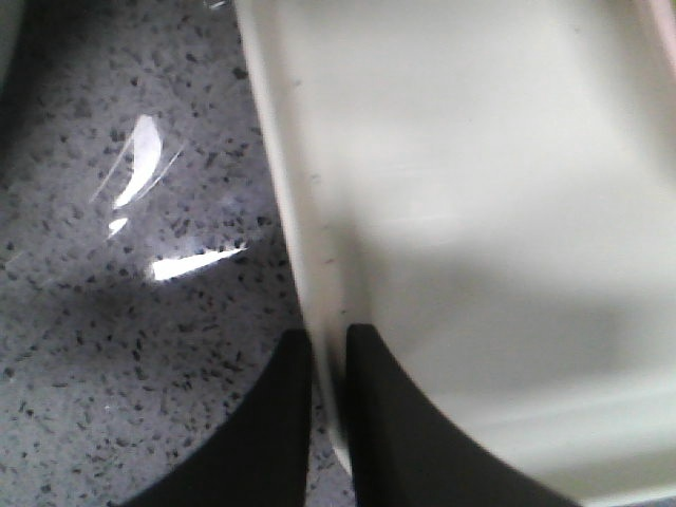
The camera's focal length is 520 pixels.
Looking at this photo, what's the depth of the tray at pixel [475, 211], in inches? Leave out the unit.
4.6
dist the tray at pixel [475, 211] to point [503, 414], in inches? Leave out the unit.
2.0
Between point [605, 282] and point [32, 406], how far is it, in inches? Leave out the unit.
5.4
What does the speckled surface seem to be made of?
Granite or similar speckled stone
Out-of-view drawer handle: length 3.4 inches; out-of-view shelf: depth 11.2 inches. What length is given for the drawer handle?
The drawer handle's length is given as 3.4 inches.
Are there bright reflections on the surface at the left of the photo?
Yes, there are bright white reflections on it.
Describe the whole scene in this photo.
A pale, rimmed tray-like object fills much of the right side, resting on a dark speckled surface with bright glare on it. Two black gripper fingers reach in from the bottom edge, over the rim of the pale object. A bit of something pinkish shows at the upper right, and part of a greyish object shows at the upper left.
